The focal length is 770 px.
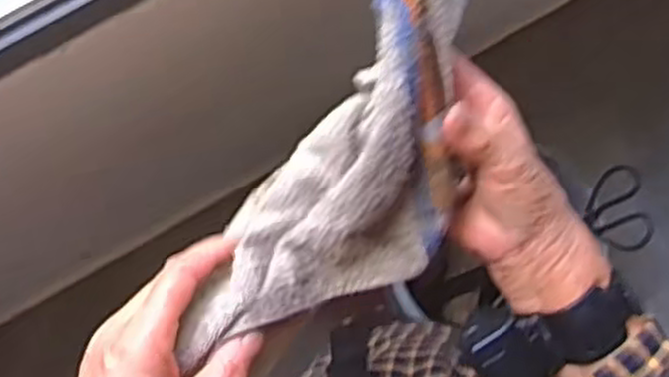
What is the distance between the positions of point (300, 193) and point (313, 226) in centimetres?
2.0

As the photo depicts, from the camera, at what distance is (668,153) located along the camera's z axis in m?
1.558

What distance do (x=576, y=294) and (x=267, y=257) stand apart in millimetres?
173

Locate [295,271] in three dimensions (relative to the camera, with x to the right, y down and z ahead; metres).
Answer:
(-0.021, 0.044, 0.413)

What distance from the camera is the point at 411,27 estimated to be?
0.360 m

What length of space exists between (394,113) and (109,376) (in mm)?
183

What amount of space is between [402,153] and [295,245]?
8.1 cm

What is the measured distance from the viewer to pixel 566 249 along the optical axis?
0.428m

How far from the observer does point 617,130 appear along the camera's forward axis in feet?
5.319

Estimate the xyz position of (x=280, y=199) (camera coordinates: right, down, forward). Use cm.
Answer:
(-2.9, 0.6, 41.6)

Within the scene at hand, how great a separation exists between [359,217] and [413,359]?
21.1 centimetres

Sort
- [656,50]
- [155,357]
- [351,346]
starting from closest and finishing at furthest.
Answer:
[155,357], [351,346], [656,50]

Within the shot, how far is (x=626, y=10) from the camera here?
1.562m

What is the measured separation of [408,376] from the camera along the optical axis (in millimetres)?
557

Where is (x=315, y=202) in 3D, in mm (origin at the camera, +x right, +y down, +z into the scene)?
(-10, 8, 415)

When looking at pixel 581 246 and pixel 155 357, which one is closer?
pixel 155 357

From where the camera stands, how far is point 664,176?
5.161ft

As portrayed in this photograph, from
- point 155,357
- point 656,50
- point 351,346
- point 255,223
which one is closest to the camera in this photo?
point 155,357

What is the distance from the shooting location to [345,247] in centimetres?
41.9

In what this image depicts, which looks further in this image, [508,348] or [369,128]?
[508,348]

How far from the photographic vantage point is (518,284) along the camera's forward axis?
447 millimetres

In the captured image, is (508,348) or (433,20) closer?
(433,20)
